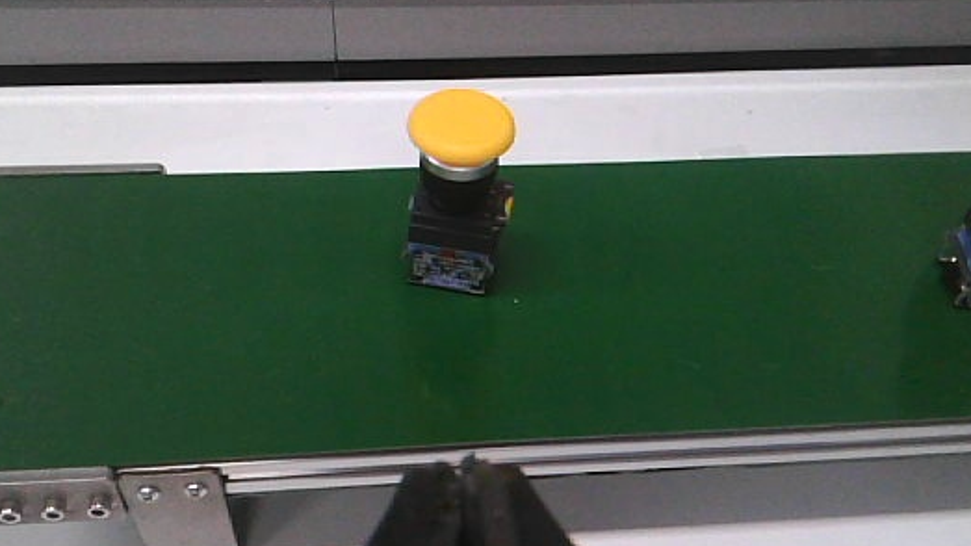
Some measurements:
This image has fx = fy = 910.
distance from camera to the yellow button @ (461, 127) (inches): 13
